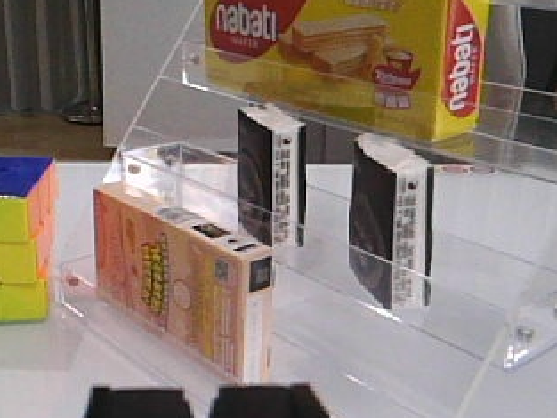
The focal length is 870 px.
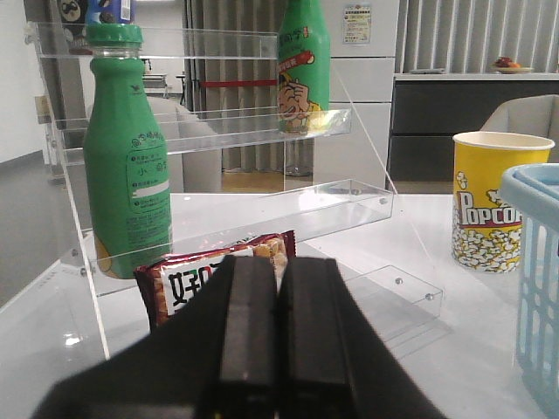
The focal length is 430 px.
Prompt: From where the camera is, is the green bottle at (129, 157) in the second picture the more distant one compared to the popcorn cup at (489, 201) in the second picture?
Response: No

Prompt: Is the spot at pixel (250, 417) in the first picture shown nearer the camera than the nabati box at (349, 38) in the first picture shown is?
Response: Yes

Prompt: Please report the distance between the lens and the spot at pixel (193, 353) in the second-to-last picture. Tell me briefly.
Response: Close to 52 centimetres.

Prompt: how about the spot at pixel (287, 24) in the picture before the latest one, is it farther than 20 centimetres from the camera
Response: Yes

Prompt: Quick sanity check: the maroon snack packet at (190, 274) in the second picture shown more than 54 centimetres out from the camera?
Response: No

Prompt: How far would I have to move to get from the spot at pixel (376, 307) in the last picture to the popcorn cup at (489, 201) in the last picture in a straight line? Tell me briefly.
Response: ~21 centimetres

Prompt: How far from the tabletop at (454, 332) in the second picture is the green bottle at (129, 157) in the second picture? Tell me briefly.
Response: It comes to 37 centimetres.

